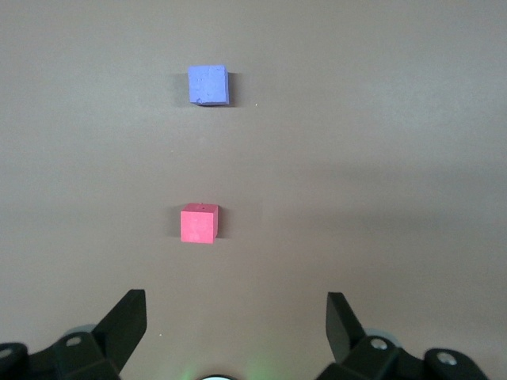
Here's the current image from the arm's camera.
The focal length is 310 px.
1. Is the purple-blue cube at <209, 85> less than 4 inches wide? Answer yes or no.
Yes.
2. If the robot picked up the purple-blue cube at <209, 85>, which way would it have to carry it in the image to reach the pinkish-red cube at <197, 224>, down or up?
Down.
